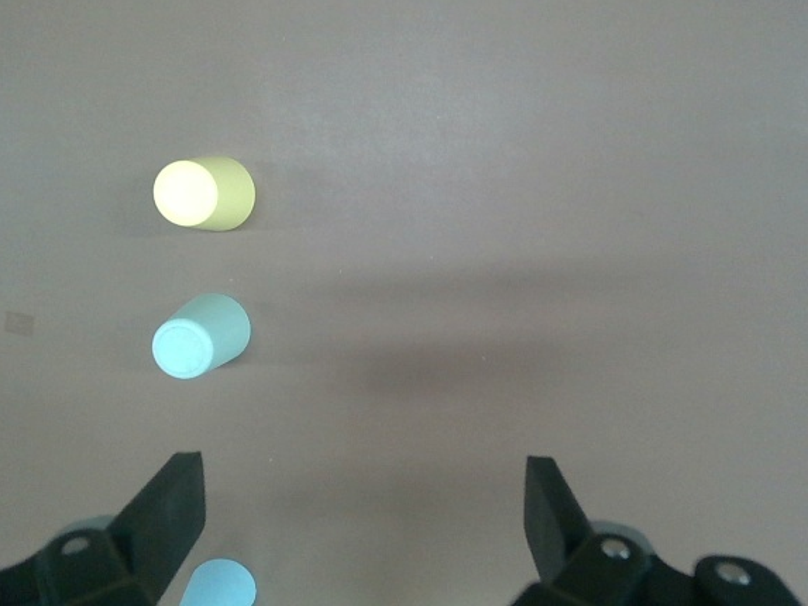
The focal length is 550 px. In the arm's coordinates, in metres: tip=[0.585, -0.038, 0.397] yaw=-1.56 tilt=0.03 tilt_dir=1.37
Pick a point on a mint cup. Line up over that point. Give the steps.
Mint cup: at (210, 330)
Spot straight below the gripper: (404, 285)
Offset right in the picture ≈ -0.176 m
Offset up in the picture ≈ -0.030 m
Picture right, in the arm's axes = (cos(yaw), sin(yaw)) = (cos(-1.56), sin(-1.56)) = (0.011, -1.000)
Picture up, in the arm's axes = (-sin(yaw), cos(yaw)) = (1.000, 0.011)
Move = offset right · picture right + offset up · picture up = -0.176 · (0.011, -1.000) + (-0.030) · (1.000, 0.011) = (-0.032, 0.176) m
New position = tip + move = (0.585, -0.038) + (-0.032, 0.176) = (0.553, 0.138) m
Distance to move = √((-0.032)² + 0.176²) = 0.179 m
Lined up to begin with (within 0.02 m)? 0.179 ≥ 0.02, so no
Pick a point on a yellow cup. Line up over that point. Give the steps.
Yellow cup: at (207, 193)
Spot straight below the gripper: (404, 285)
Offset right in the picture ≈ -0.167 m
Offset up in the picture ≈ 0.094 m
Picture right, in the arm's axes = (cos(yaw), sin(yaw)) = (cos(-1.56), sin(-1.56)) = (0.011, -1.000)
Picture up, in the arm's axes = (-sin(yaw), cos(yaw)) = (1.000, 0.011)
Move = offset right · picture right + offset up · picture up = -0.167 · (0.011, -1.000) + 0.094 · (1.000, 0.011) = (0.092, 0.168) m
New position = tip + move = (0.585, -0.038) + (0.092, 0.168) = (0.677, 0.130) m
Distance to move = √(0.092² + 0.168²) = 0.192 m
Lined up to begin with (within 0.02 m)? 0.192 ≥ 0.02, so no
